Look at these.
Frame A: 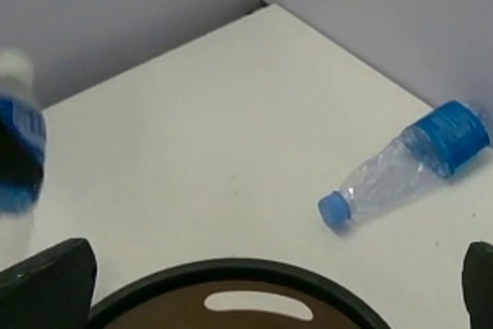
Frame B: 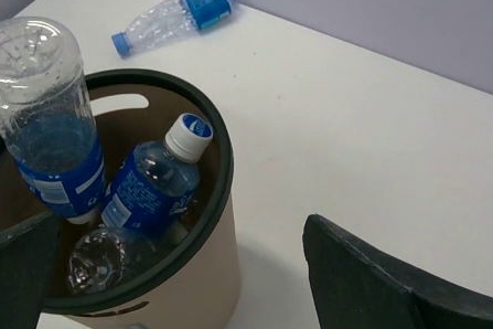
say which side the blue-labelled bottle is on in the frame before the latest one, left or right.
right
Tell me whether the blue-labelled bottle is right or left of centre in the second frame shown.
left
